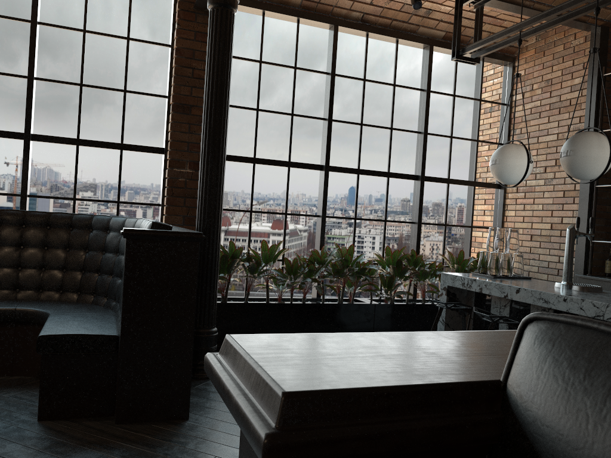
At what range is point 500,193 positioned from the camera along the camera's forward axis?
671 centimetres

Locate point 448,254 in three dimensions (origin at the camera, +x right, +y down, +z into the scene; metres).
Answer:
(1.67, 0.30, 6.18)

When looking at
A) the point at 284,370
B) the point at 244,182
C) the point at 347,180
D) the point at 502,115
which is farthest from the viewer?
the point at 502,115

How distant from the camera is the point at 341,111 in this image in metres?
5.92

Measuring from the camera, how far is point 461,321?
4.58 meters

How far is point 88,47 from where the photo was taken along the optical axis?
498 centimetres

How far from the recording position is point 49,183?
490 cm

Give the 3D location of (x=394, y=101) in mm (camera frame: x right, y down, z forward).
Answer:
(1028, -1485, 6138)

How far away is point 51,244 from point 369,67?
3.82m

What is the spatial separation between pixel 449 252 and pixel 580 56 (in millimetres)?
2536

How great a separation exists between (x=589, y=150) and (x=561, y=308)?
107 cm

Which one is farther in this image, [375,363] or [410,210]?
[410,210]

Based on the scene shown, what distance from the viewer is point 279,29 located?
5633 millimetres

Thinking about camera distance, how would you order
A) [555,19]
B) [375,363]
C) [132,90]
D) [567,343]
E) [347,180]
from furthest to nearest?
1. [347,180]
2. [132,90]
3. [555,19]
4. [375,363]
5. [567,343]

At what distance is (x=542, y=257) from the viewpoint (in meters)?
6.06

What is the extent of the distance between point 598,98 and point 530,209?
55.5 inches

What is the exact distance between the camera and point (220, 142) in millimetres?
4120

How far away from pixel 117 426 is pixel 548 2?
5.25 metres

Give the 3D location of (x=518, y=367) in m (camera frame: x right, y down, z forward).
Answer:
(0.14, 0.09, 0.36)

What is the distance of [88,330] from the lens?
324 cm

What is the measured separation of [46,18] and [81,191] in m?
1.61

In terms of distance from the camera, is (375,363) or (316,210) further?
(316,210)
